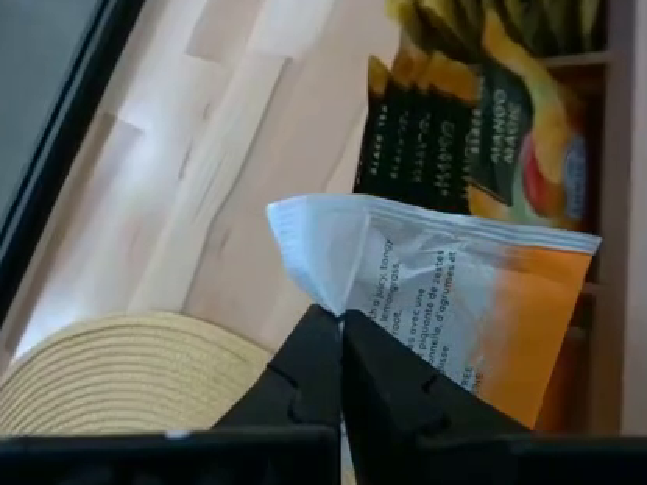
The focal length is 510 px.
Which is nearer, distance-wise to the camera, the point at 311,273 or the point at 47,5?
the point at 311,273

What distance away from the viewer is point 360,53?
265 millimetres

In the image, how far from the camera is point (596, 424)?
16.7cm

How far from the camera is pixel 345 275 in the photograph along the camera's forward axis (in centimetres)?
11.5

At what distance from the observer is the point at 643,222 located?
0.20 m

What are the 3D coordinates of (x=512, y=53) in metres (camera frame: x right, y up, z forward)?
(0.062, 0.062, 0.168)

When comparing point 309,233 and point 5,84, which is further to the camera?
point 5,84

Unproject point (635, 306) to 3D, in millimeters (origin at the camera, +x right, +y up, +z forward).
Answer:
(119, -25, 199)

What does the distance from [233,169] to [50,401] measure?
0.19m

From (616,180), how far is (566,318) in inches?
2.48

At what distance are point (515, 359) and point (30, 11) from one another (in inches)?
84.90

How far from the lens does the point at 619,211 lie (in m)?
0.17

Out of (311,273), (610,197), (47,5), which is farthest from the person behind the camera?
(47,5)

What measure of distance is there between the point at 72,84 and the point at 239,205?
0.513ft

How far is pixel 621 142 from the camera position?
6.70 inches

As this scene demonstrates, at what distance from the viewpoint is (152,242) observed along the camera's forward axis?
29.9cm

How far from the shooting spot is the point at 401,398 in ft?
0.22

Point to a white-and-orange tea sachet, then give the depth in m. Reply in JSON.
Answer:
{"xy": [449, 303], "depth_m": 0.125}
